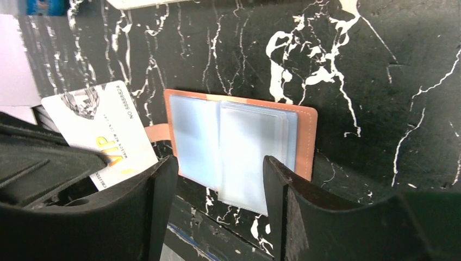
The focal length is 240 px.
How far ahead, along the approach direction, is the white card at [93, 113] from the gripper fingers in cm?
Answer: The along-axis distance from the fingertips to the white card at [93, 113] works out to 3.0 centimetres.
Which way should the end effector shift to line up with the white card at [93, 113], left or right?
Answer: To line up with the white card at [93, 113], the gripper must shift left.
